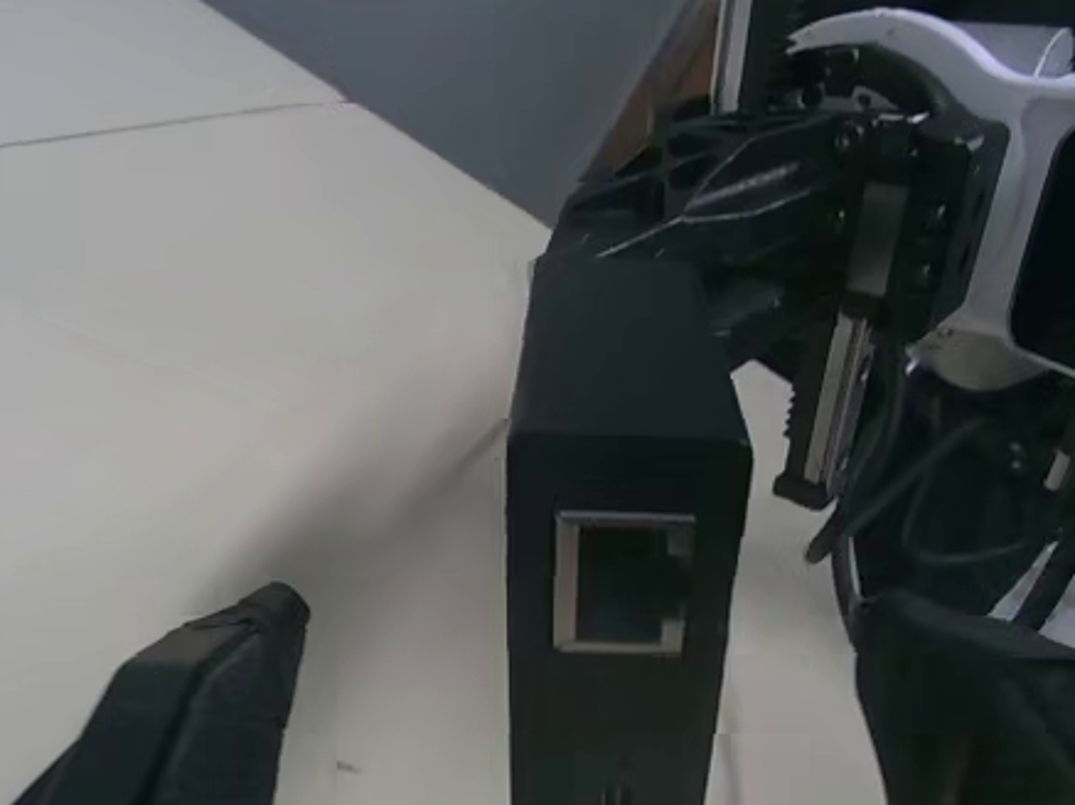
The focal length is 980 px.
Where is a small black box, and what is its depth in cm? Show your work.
Position in the image: (628, 451)
Edge pixels: (507, 578), (731, 586)
Apparent span = √((731 − 507)² + (586 − 578)²) = 224 px
Actual span ≈ 1.9 cm
Distance from the camera = focal length × actual span ÷ apparent span = 980 × 1.9 ÷ 224 = 8.3 cm
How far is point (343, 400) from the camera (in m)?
0.342
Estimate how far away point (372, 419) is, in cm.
34.3
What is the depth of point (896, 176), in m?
0.146
